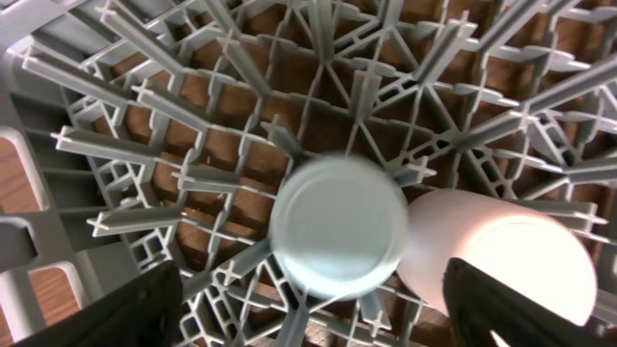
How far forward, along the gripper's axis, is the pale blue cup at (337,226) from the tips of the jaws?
Looks like 4.0 centimeters.
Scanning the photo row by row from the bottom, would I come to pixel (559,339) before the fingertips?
Yes.
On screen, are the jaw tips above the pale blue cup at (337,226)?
No.
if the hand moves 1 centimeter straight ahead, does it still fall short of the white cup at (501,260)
yes
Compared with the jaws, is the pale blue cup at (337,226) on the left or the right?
Right for the pale blue cup at (337,226).
